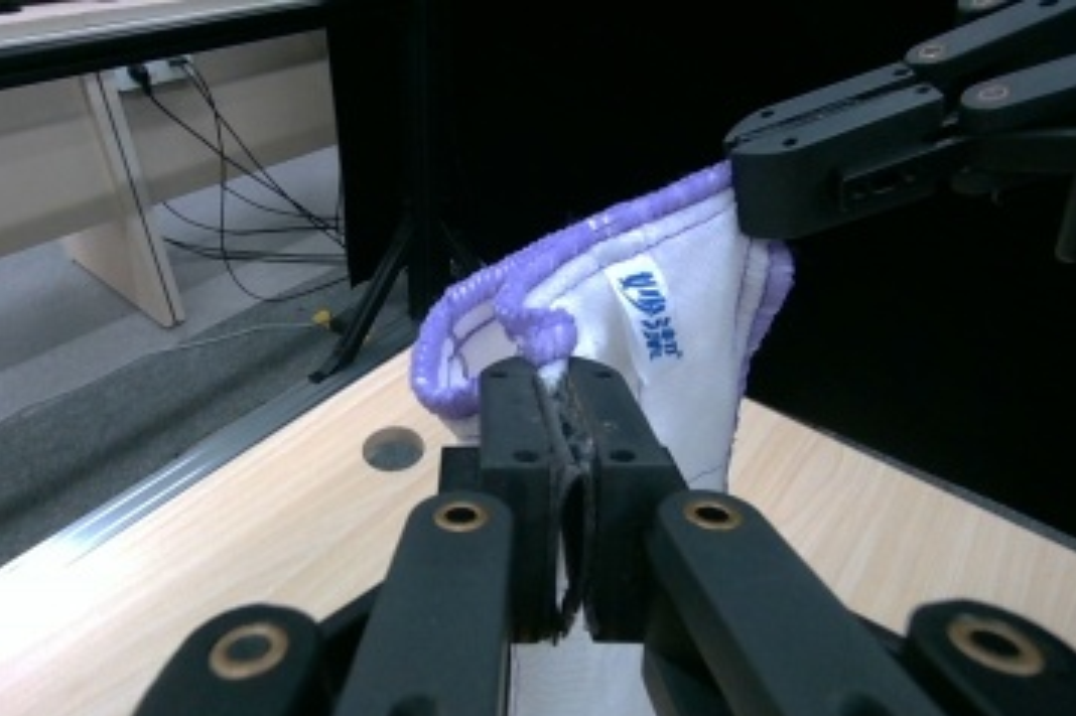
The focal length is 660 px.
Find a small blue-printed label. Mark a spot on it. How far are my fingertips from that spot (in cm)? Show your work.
Where the fingertips would meet: pixel (548, 406), depth ≈ 11.4 cm
Small blue-printed label: pixel (636, 279), depth ≈ 13.5 cm
Ahead = object depth - fingertip depth = 13.5 - 11.4 = 2.1 cm
Right of the fingertips ≈ 2.0 cm
Down from the fingertips ≈ -2.5 cm
Straight-line distance = sqrt(ahead^2 + right^2 + down^2) = sqrt(2.1^2 + 2.0^2 + (-2.5)^2) = 3.8 cm
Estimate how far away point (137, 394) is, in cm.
144.0
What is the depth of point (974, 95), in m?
0.125
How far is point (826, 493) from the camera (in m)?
0.501
